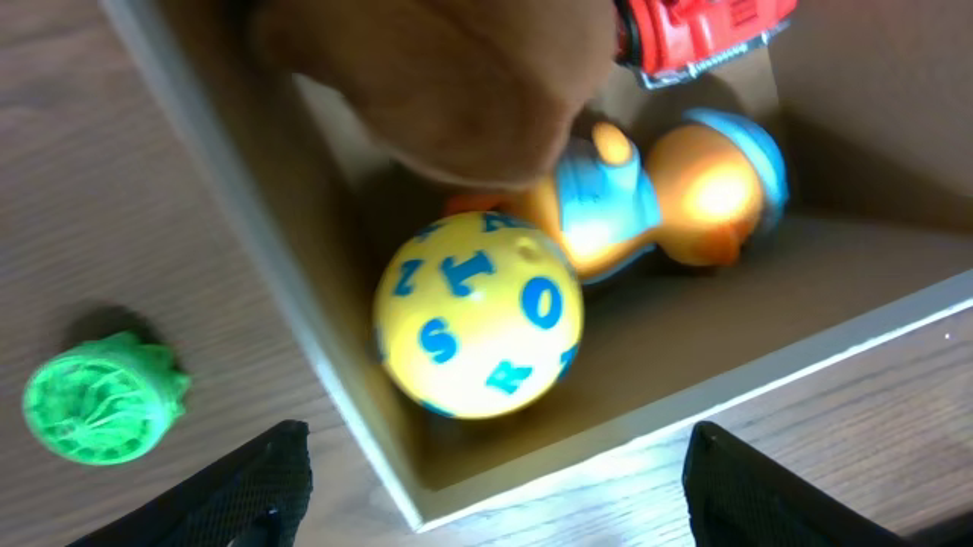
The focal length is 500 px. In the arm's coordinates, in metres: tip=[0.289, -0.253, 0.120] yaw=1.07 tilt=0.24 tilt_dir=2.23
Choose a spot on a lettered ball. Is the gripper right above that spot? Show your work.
Lettered ball: at (478, 298)
Spot straight below the gripper: (471, 361)
Error right in the image ≈ 0.001 m
Error up in the image ≈ 0.017 m
Image right, in the arm's axes = (cos(yaw), sin(yaw)) = (cos(1.07), sin(1.07)) = (0.480, 0.877)
Image up, in the arm's axes = (-sin(yaw), cos(yaw)) = (-0.877, 0.480)
Move = error right * image right + error up * image up = 0.001 * (0.480, 0.877) + 0.017 * (-0.877, 0.480) = (-0.014, 0.009) m
Target = tip + move = (0.289, -0.253) + (-0.014, 0.009) = (0.275, -0.244) m
Length of the move = sqrt((-0.014)^2 + 0.009^2) = 0.017 m
Lined up (within 0.02 m)? 0.017 < 0.02, so yes
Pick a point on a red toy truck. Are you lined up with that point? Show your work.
Red toy truck: at (680, 35)
Spot straight below the gripper: (471, 361)
Error right in the image ≈ 0.067 m
Error up in the image ≈ 0.092 m
Image right, in the arm's axes = (cos(yaw), sin(yaw)) = (cos(1.07), sin(1.07)) = (0.480, 0.877)
Image up, in the arm's axes = (-sin(yaw), cos(yaw)) = (-0.877, 0.480)
Move = error right * image right + error up * image up = 0.067 * (0.480, 0.877) + 0.092 * (-0.877, 0.480) = (-0.049, 0.103) m
Target = tip + move = (0.289, -0.253) + (-0.049, 0.103) = (0.240, -0.150) m
Length of the move = sqrt((-0.049)^2 + 0.103^2) = 0.114 m
Lined up (within 0.02 m)? 0.114 >= 0.02, so no
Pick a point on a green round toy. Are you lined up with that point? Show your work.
Green round toy: at (102, 394)
Spot straight below the gripper: (471, 361)
Error right in the image ≈ -0.143 m
Error up in the image ≈ -0.037 m
Image right, in the arm's axes = (cos(yaw), sin(yaw)) = (cos(1.07), sin(1.07)) = (0.480, 0.877)
Image up, in the arm's axes = (-sin(yaw), cos(yaw)) = (-0.877, 0.480)
Move = error right * image right + error up * image up = -0.143 * (0.480, 0.877) + (-0.037) * (-0.877, 0.480) = (-0.036, -0.143) m
Target = tip + move = (0.289, -0.253) + (-0.036, -0.143) = (0.253, -0.396) m
Length of the move = sqrt((-0.036)^2 + (-0.143)^2) = 0.147 m
Lined up (within 0.02 m)? 0.147 >= 0.02, so no
